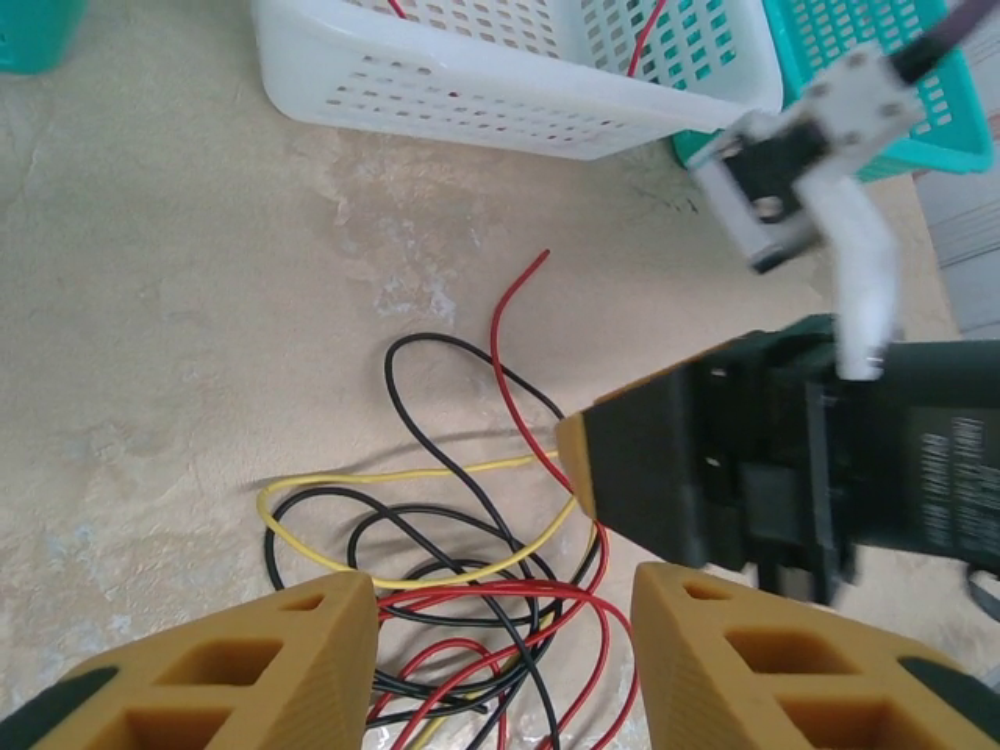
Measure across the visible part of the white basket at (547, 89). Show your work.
Actual size ~ 24.4 cm
Edges: (263, 79), (780, 79)
Size in pixels = 780 - 263 = 517 px
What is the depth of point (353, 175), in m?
0.29
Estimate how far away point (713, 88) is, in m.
0.32
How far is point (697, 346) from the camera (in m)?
0.39
